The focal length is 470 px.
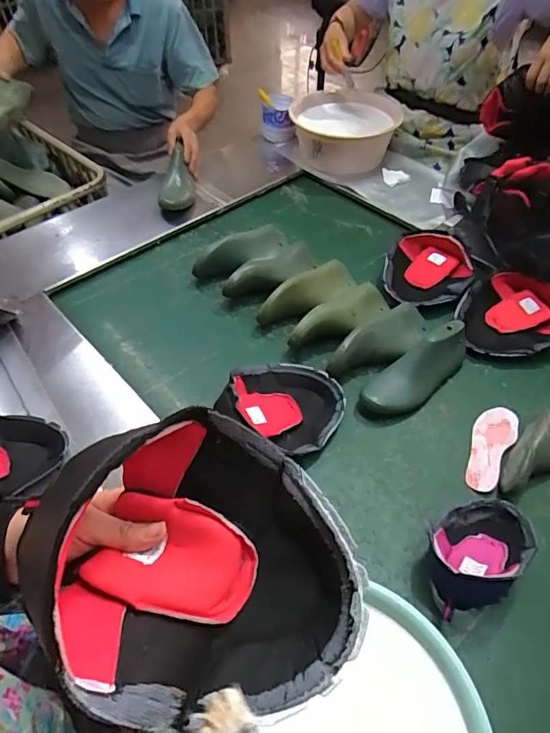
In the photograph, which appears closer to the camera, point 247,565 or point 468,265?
point 247,565

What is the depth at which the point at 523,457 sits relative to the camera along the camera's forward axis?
72.5cm

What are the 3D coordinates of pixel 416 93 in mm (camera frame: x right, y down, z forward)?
(404, -780, 1355)

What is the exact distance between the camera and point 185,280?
3.455 feet

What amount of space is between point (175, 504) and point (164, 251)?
870 mm

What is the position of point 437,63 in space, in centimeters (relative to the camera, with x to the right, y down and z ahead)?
(44.0, -81.8, 128.3)

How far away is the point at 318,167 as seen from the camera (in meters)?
1.379

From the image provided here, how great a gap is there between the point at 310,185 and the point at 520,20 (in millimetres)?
668

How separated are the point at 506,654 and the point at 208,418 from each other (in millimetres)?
539

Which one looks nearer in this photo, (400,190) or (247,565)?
(247,565)

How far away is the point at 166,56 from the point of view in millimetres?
1275

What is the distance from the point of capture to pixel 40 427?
763mm

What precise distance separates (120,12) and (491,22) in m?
0.926

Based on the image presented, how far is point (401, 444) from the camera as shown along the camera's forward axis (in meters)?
0.797

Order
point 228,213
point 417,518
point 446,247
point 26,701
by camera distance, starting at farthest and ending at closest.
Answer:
point 228,213 > point 446,247 > point 417,518 > point 26,701

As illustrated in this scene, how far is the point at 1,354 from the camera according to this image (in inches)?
34.94

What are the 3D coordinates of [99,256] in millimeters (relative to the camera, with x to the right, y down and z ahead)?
(-404, -253, 1091)

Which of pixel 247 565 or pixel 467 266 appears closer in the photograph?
pixel 247 565

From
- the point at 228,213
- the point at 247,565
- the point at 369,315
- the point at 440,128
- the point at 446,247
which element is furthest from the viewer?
the point at 440,128

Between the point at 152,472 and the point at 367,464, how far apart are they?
49.8 centimetres

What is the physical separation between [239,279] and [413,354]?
387 mm

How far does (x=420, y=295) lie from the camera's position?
1.005 metres

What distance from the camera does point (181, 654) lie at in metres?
0.311
